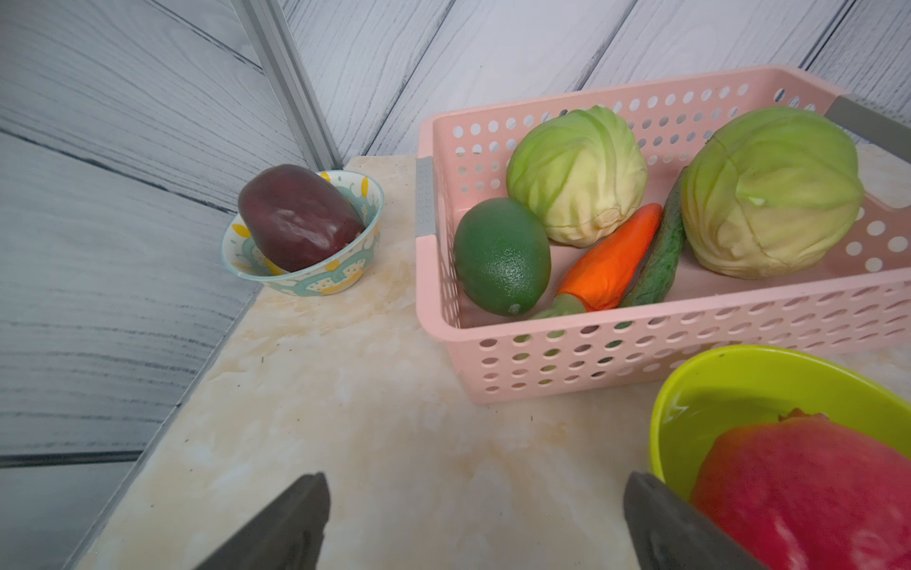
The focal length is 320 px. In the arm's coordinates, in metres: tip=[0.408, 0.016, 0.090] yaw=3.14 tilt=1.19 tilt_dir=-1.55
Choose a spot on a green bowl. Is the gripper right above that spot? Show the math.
Green bowl: at (740, 385)
Where the gripper would land: (477, 523)
Offset right in the image ≈ 0.124 m
Offset up in the image ≈ 0.042 m
Image right, in the arm's axes = (cos(yaw), sin(yaw)) = (cos(3.14), sin(3.14)) = (-1.000, 0.002)
Image up, in the arm's axes = (-sin(yaw), cos(yaw)) = (-0.002, -1.000)
Move = offset right · image right + offset up · image up = 0.124 · (-1.000, 0.002) + 0.042 · (-0.002, -1.000) = (-0.124, -0.042) m
Goal = tip + move = (0.408, 0.016) + (-0.124, -0.042) = (0.284, -0.026) m
Length of the move = √((-0.124)² + (-0.042)²) = 0.131 m
Lined up (within 0.02 m)? 0.131 ≥ 0.02, so no
